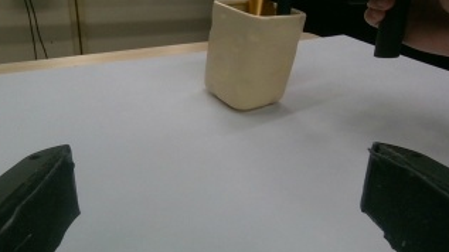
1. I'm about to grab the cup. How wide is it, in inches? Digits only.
3.7
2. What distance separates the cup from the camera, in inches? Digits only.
12.3
